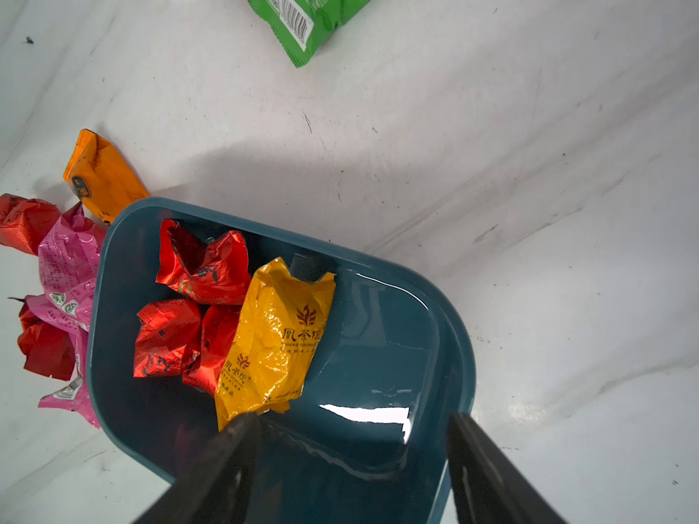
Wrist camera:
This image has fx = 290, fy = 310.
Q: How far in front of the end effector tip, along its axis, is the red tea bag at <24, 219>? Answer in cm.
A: 18.9 centimetres.
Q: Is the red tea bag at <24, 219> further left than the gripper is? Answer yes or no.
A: Yes.
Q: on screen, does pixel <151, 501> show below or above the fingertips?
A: Below.
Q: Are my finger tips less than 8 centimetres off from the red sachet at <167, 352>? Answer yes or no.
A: No.
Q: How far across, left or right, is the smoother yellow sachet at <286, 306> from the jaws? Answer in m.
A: 0.041 metres left.
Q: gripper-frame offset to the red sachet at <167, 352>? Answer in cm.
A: 12.8 centimetres left, 5.1 centimetres down, 8.9 centimetres forward.
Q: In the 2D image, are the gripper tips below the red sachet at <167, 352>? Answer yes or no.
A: Yes.
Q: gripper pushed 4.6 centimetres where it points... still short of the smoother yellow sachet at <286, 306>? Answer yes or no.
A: Yes.
